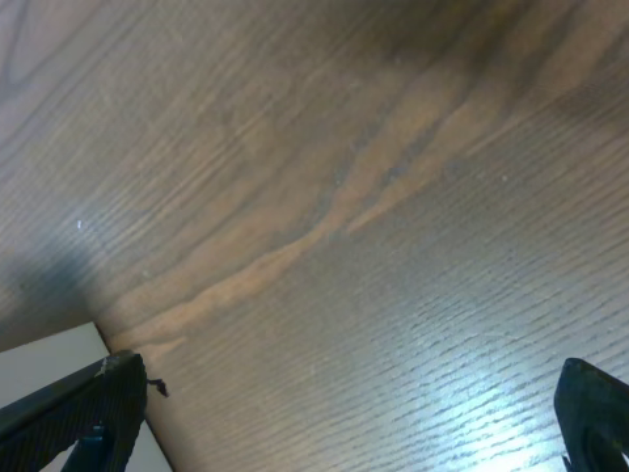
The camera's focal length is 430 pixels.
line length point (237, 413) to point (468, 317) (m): 0.167
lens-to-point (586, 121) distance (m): 0.180
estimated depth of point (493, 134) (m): 0.198
